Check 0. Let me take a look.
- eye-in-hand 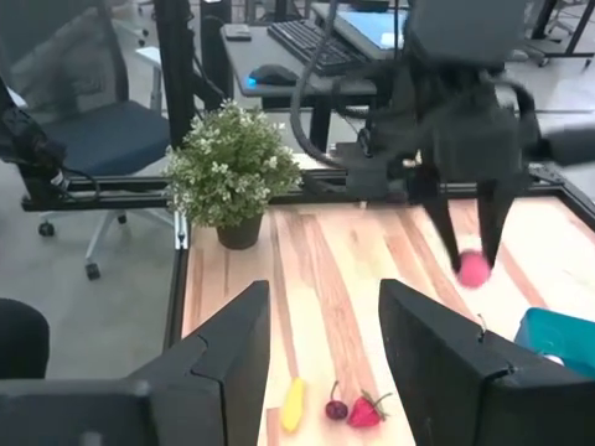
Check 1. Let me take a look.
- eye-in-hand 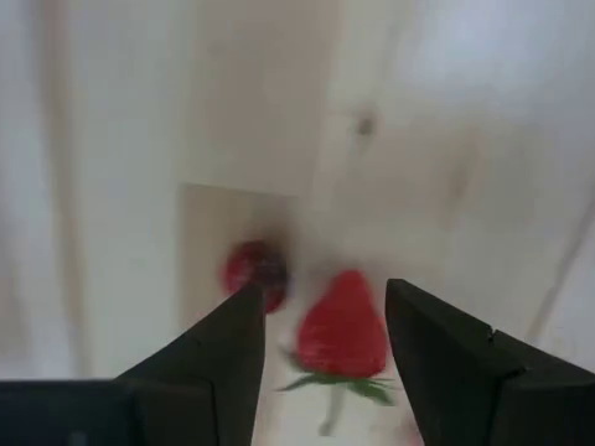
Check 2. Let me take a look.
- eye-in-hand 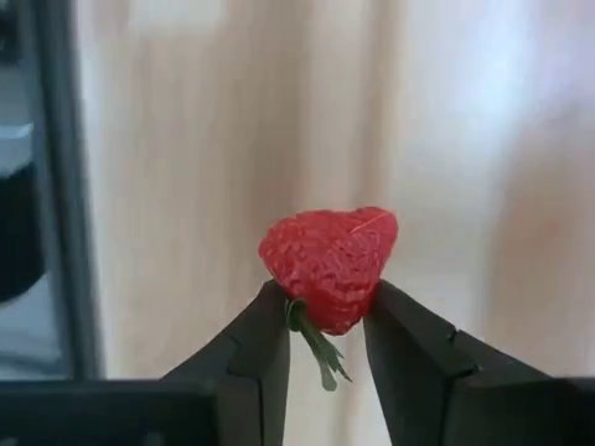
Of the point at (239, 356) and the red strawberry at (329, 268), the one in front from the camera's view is the point at (239, 356).
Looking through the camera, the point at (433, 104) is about 12 cm away.
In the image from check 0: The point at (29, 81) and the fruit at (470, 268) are 177 cm apart.
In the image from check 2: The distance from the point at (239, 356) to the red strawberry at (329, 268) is 3 cm.
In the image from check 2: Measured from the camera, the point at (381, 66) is 12 cm away.
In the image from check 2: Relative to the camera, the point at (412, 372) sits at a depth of 7 cm.
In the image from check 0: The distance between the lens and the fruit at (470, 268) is 33 cm.
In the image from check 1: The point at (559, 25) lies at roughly 11 cm from the camera.
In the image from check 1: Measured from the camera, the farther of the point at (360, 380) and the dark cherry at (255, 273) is the point at (360, 380).
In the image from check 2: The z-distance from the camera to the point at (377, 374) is 9 cm.
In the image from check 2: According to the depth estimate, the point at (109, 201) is 14 cm from the camera.
